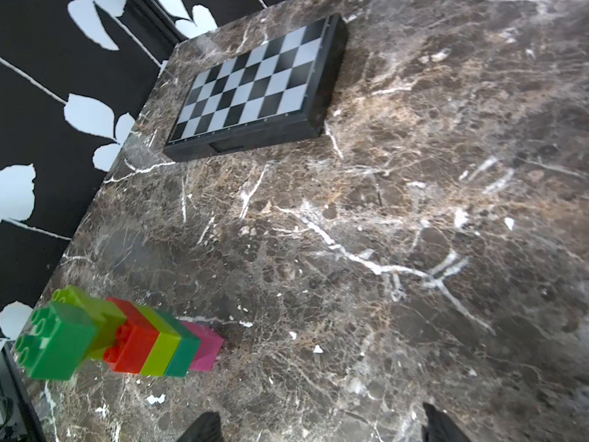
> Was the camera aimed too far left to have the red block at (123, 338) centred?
no
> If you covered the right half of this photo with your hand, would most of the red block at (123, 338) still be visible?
yes
